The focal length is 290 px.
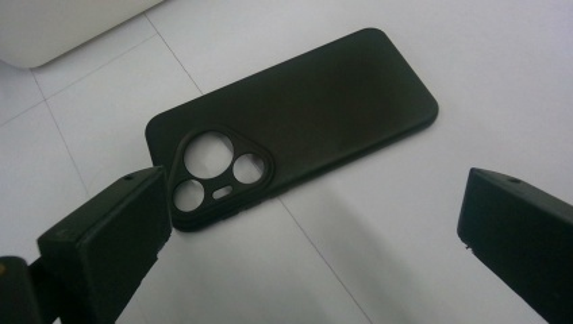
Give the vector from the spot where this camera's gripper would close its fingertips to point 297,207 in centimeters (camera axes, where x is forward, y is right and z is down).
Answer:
(5.1, -0.2, 1.9)

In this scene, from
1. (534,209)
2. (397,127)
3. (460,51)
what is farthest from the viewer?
(460,51)

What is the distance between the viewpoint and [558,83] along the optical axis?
0.176 meters

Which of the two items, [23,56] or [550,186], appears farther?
[23,56]

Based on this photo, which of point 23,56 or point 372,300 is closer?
point 372,300

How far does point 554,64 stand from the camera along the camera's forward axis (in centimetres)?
18.0

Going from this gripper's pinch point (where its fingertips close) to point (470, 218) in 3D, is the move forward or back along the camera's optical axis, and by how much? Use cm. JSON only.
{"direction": "back", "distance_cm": 2.5}

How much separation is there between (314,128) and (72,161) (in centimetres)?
15.5

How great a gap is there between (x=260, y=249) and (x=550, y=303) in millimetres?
118

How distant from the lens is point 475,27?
19.5 cm

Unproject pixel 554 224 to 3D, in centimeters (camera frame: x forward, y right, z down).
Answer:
(6.3, 5.8, 1.4)

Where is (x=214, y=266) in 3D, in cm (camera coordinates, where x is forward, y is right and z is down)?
(15.6, -3.8, 5.6)

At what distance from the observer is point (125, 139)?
0.189m

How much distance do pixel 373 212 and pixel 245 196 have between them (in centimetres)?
7.0

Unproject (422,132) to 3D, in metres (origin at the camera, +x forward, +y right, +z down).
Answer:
(0.172, 0.080, -0.017)

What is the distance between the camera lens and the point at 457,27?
0.643ft

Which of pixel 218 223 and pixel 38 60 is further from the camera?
pixel 38 60

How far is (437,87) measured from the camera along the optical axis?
182 millimetres

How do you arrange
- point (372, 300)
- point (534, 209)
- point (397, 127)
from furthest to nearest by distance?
point (397, 127)
point (372, 300)
point (534, 209)

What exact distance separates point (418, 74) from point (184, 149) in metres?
0.152

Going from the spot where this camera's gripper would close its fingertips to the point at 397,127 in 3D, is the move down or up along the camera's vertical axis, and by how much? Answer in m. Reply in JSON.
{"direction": "up", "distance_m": 0.026}

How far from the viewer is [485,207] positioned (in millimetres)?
82

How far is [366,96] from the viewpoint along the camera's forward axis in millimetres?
174

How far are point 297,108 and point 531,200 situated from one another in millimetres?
125

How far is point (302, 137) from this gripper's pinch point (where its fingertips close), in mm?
59

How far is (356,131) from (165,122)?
0.114 meters

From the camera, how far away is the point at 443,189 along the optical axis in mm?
160
